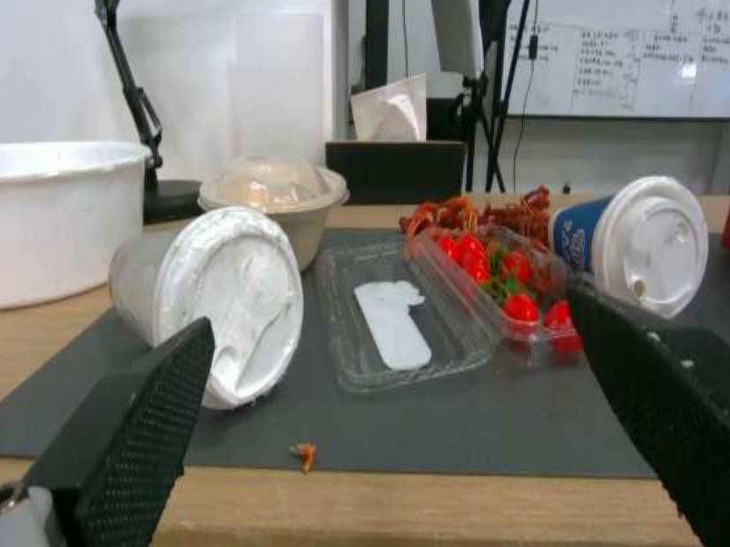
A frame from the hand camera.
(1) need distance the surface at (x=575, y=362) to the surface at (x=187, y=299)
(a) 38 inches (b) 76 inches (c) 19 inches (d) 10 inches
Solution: d
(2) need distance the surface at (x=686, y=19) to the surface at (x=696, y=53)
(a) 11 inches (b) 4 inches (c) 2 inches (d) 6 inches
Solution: d
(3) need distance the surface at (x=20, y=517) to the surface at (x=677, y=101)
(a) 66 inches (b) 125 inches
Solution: b
